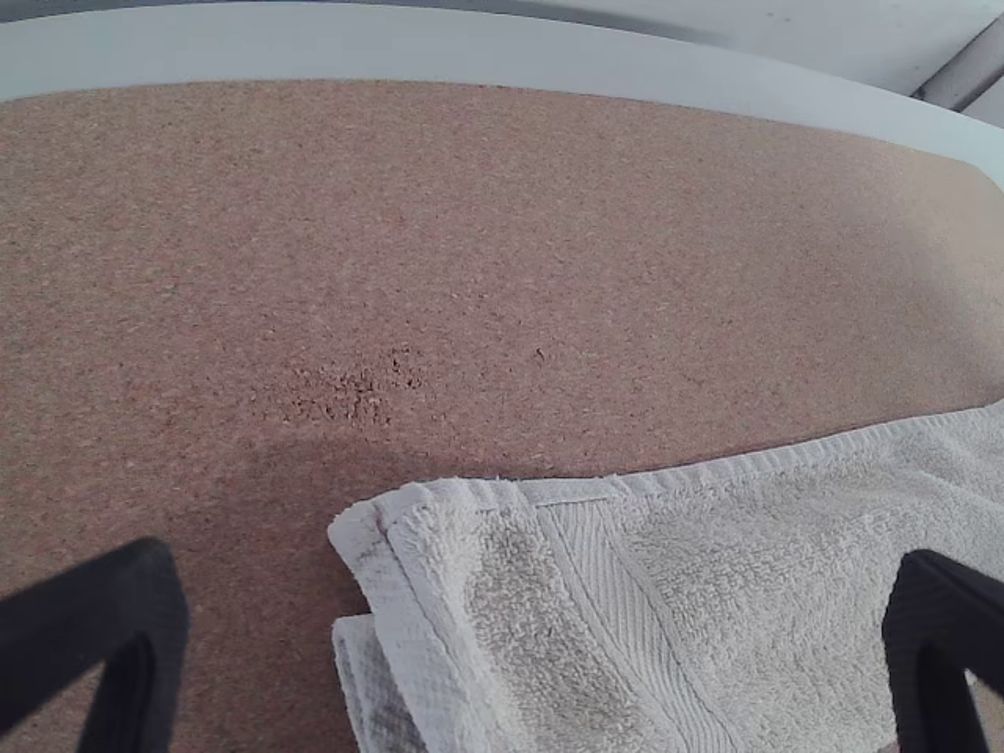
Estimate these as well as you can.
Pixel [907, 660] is 138 mm above the work surface.
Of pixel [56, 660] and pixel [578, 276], pixel [56, 660] is higher.
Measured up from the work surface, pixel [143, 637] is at 105 mm.
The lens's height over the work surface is 202 mm.
